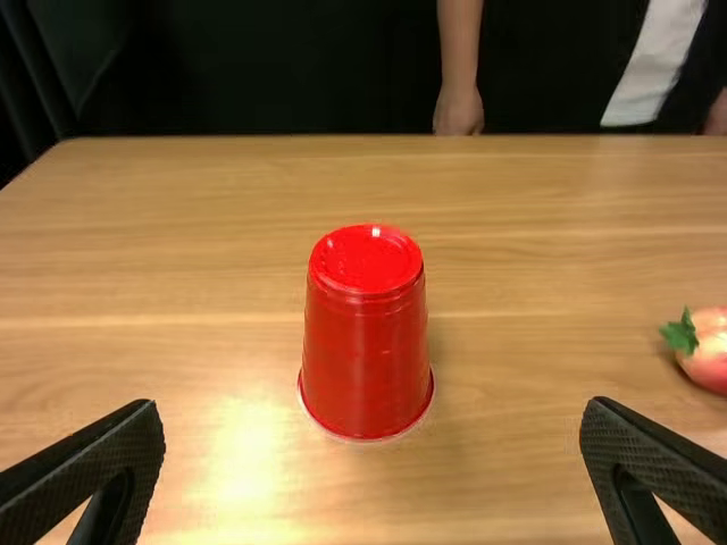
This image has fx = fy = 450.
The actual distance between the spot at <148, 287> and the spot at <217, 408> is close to 14.8 centimeters.
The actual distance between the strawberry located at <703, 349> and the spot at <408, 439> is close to 20.7 centimeters.
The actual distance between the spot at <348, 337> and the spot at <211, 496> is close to 12.4 centimeters.
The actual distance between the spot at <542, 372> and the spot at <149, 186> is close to 46.0 centimeters.
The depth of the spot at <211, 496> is 25.3 centimeters.
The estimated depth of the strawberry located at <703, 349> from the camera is 29.4 centimeters.
